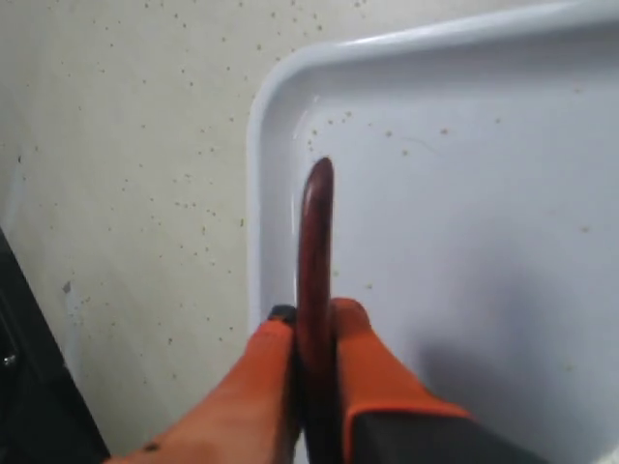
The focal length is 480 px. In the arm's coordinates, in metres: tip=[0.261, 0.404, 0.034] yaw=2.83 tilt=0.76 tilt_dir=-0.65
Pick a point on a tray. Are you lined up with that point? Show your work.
Tray: at (464, 193)
Going straight down, the gripper lands at: (419, 299)
Error right in the image ~ 0.014 m
Error up in the image ~ 0.037 m
Image right, in the arm's axes = (cos(yaw), sin(yaw)) = (cos(2.83), sin(2.83)) = (-0.952, 0.307)
Image up, in the arm's axes = (-sin(yaw), cos(yaw)) = (-0.307, -0.952)
Move = error right * image right + error up * image up = 0.014 * (-0.952, 0.307) + 0.037 * (-0.307, -0.952) = (-0.025, -0.031) m
New position = tip + move = (0.261, 0.404) + (-0.025, -0.031) = (0.236, 0.373) m
Length of the move = sqrt((-0.025)**2 + (-0.031)**2) = 0.040 m
Lined up (within 0.02 m)? 0.040 >= 0.02, so no
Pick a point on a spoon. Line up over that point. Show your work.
Spoon: at (314, 243)
Going straight down, the gripper lands at: (419, 299)
Error right in the image ~ 0.019 m (measured in the arm's xy plane; from this camera angle, the point appears left of the landing spot)
Error up in the image ~ 0.032 m
Image right, in the arm's axes = (cos(yaw), sin(yaw)) = (cos(2.83), sin(2.83)) = (-0.952, 0.307)
Image up, in the arm's axes = (-sin(yaw), cos(yaw)) = (-0.307, -0.952)
Move = error right * image right + error up * image up = 0.019 * (-0.952, 0.307) + 0.032 * (-0.307, -0.952) = (-0.028, -0.025) m
New position = tip + move = (0.261, 0.404) + (-0.028, -0.025) = (0.233, 0.379) m
Length of the move = sqrt((-0.028)**2 + (-0.025)**2) = 0.038 m
Lined up before the move (within 0.02 m)? 0.038 >= 0.02, so no
